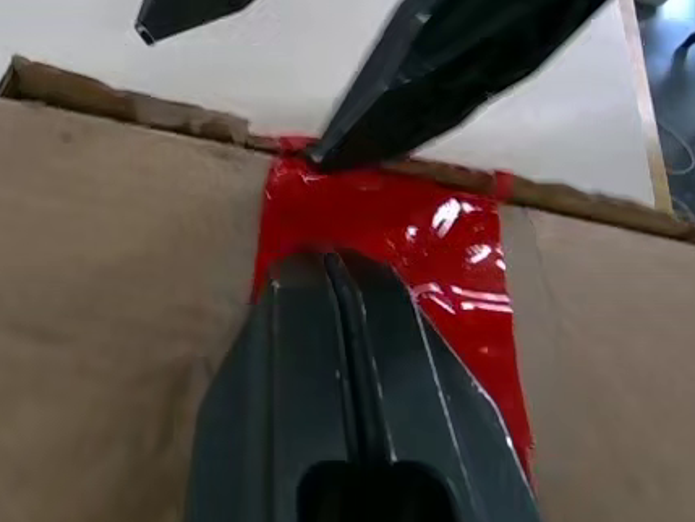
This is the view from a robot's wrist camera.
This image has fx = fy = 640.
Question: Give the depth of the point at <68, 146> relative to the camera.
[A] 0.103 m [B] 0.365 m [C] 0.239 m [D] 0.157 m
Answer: A

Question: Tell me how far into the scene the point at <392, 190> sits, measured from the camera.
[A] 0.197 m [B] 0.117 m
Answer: B

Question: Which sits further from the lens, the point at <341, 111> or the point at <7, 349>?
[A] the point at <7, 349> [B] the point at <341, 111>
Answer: B

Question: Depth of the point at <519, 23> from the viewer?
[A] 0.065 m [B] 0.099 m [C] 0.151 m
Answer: B

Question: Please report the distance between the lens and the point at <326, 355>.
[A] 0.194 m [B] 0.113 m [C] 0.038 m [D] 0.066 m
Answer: D

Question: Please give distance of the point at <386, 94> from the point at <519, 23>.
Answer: 0.023 m

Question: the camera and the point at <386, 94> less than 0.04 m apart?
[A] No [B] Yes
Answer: A

